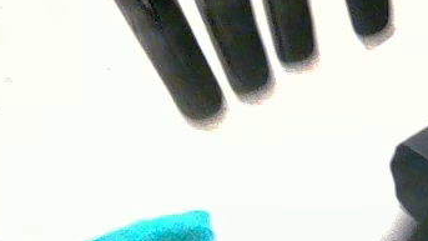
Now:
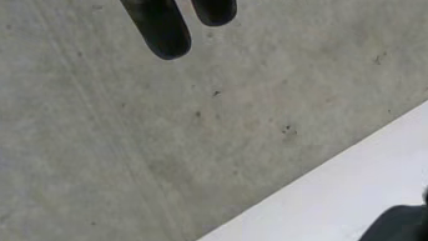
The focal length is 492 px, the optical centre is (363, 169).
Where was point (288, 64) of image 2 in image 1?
out of view
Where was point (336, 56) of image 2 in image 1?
out of view
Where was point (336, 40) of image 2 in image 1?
out of view
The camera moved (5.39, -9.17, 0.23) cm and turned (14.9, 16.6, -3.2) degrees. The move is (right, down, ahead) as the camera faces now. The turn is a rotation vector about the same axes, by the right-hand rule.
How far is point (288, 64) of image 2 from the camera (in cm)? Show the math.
Same point in image 1: out of view, so can't triangulate
Depth ~ 73.5 cm
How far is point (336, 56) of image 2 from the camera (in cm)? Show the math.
Same point in image 1: out of view, so can't triangulate
Depth ~ 78.1 cm
